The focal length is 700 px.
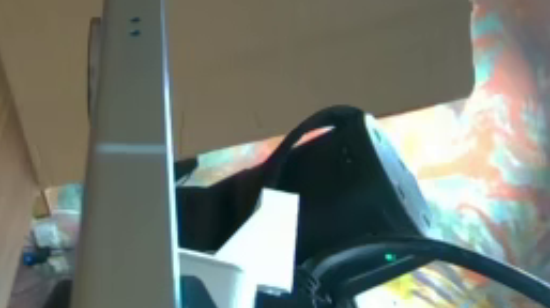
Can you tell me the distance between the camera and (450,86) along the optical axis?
1.066 m

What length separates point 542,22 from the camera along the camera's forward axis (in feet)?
9.060

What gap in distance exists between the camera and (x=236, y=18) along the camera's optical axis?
0.941 m

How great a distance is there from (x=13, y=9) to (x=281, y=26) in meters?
0.366

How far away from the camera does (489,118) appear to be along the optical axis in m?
2.908

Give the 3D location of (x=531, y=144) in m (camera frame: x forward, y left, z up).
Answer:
(2.995, -0.980, 0.052)

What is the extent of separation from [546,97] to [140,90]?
3.007m

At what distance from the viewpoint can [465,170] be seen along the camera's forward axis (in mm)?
3006

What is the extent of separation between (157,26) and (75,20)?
845 mm

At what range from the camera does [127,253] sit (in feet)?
0.239

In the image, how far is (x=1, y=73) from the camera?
88.7 cm

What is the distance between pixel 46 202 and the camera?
1019mm

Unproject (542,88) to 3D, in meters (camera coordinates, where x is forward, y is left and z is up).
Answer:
(2.886, -0.993, 0.261)

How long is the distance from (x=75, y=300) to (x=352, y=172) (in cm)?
21.0

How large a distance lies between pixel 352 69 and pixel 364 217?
2.507 ft

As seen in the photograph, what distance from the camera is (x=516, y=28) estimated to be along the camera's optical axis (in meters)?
2.756

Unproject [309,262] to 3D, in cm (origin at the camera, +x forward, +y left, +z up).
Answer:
(27.5, -1.1, -4.0)
